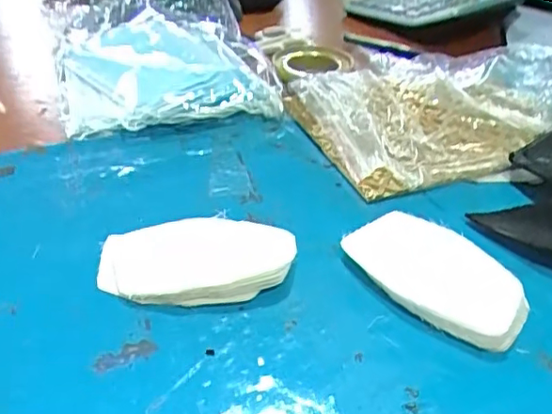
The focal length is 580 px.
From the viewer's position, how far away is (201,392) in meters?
0.26

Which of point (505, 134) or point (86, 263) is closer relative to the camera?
point (86, 263)

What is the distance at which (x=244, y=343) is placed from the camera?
0.906 feet

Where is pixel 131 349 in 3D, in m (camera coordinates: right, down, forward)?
(-0.068, 0.067, 0.276)

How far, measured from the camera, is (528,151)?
397 millimetres

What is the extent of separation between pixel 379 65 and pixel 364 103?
0.09 metres

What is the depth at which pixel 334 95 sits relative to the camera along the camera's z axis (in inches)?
17.97

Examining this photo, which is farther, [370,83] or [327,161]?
[370,83]

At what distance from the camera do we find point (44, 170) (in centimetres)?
39.9

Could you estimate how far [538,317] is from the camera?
294 millimetres

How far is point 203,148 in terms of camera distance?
444 millimetres

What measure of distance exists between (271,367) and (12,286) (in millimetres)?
150

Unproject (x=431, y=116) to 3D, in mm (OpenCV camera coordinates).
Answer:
(124, -72, 463)

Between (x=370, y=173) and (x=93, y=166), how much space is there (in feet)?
0.62

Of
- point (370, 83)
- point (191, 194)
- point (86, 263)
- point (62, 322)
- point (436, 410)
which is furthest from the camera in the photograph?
point (370, 83)

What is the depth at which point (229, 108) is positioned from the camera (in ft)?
1.52

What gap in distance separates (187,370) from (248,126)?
24.3 cm

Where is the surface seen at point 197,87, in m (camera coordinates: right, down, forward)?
(-0.062, -0.095, 0.463)

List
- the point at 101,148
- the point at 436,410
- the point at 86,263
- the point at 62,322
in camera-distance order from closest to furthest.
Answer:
the point at 436,410 → the point at 62,322 → the point at 86,263 → the point at 101,148

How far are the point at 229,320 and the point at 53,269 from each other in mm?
108

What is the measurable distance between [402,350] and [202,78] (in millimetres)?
286

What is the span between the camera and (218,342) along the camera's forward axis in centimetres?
27.8

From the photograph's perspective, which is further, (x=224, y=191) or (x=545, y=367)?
(x=224, y=191)
